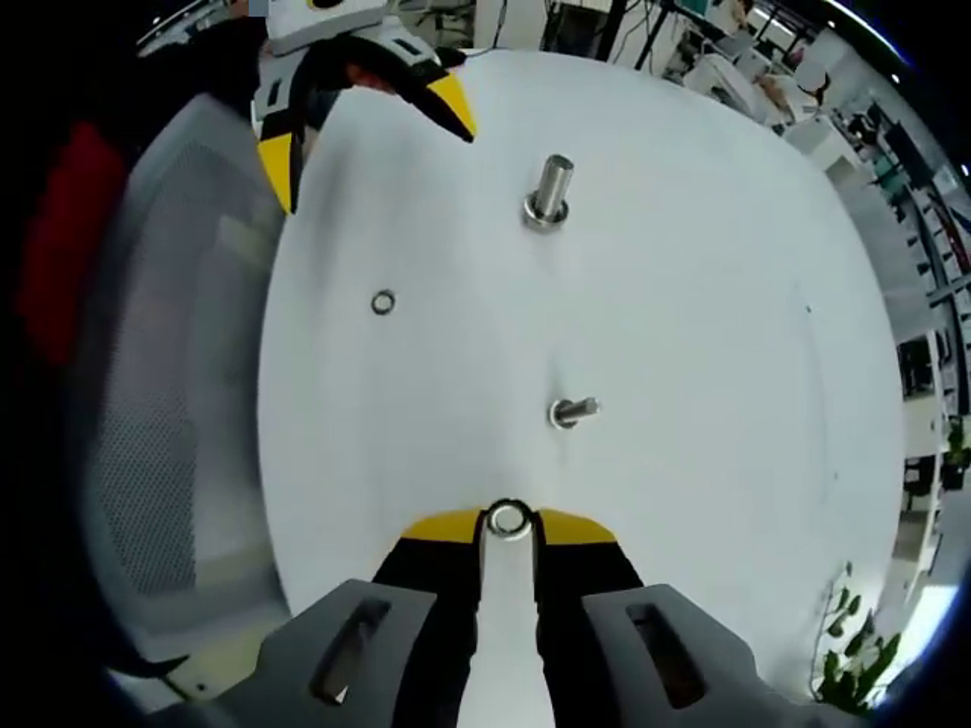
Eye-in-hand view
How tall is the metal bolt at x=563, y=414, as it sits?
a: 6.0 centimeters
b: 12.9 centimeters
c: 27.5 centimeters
a
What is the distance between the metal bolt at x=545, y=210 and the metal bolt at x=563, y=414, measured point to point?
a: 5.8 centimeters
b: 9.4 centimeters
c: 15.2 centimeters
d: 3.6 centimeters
c
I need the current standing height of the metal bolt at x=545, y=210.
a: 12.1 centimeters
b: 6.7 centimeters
b
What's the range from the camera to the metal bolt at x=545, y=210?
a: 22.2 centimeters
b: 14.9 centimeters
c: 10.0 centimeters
a
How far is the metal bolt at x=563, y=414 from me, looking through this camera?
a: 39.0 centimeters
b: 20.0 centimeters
b
